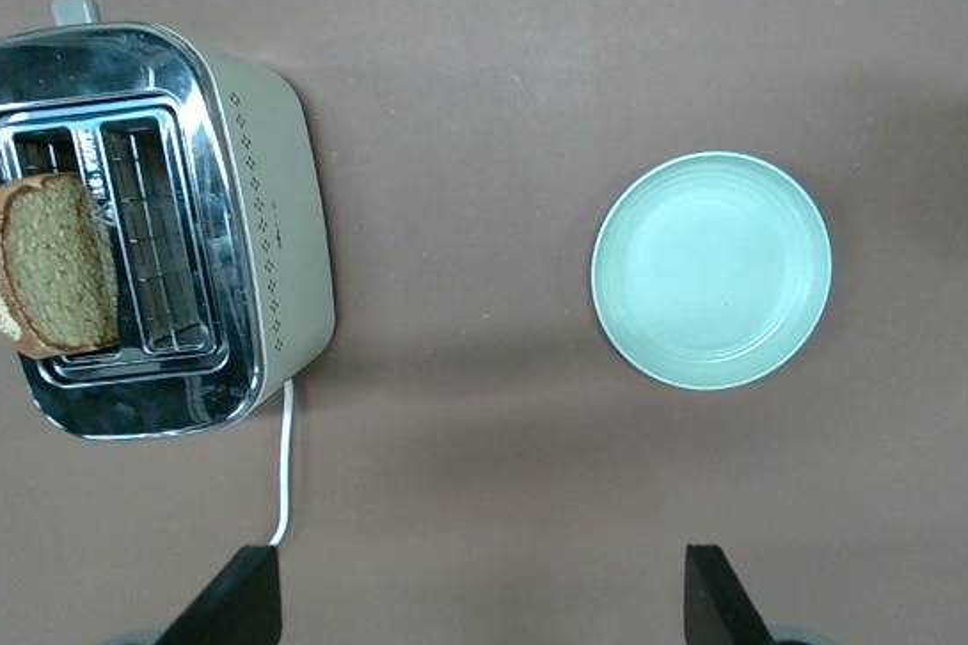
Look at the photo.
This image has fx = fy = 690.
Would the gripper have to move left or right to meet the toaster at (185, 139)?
left
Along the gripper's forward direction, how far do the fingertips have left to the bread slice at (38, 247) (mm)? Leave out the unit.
227
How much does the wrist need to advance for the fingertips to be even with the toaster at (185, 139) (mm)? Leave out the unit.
246
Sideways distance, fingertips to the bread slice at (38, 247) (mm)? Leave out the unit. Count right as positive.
-267
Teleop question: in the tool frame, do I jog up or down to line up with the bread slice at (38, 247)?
up
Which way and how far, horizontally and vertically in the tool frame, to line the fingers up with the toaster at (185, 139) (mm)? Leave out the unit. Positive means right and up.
(-189, 134)
